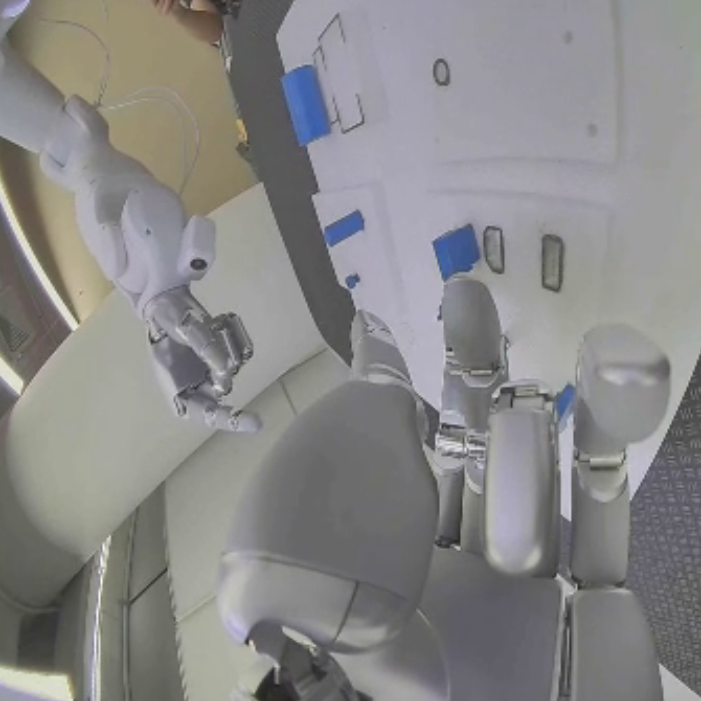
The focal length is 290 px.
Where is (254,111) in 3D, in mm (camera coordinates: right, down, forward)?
(-186, -337, 445)

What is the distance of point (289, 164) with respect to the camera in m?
0.408

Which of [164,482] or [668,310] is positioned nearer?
[668,310]

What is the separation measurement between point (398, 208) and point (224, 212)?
139.7cm

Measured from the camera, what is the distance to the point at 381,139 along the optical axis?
19.8 centimetres

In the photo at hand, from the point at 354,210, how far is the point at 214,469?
1.706 m

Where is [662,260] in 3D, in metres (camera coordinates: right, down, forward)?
(0.119, -0.033, 0.066)

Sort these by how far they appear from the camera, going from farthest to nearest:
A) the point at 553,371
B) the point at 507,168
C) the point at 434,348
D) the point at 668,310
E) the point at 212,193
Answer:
the point at 212,193
the point at 434,348
the point at 553,371
the point at 507,168
the point at 668,310

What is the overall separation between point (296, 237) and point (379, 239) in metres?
0.340

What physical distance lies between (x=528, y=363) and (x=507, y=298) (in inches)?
1.59

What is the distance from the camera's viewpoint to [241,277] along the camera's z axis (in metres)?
1.507

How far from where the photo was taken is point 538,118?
0.290 ft

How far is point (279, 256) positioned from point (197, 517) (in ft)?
4.093

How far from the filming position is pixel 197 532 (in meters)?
1.352

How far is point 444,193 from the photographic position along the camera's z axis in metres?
0.164

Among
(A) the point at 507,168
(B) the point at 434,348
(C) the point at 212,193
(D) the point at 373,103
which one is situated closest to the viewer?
(A) the point at 507,168

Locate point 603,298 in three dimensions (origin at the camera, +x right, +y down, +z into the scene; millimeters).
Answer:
(116, -23, 98)

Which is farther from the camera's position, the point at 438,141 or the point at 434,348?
the point at 434,348

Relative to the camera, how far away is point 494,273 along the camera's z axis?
0.153 m

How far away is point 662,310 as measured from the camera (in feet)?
0.235

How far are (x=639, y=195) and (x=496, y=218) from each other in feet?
0.247

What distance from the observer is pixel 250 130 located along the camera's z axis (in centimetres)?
50.7

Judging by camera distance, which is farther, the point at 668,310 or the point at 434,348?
the point at 434,348
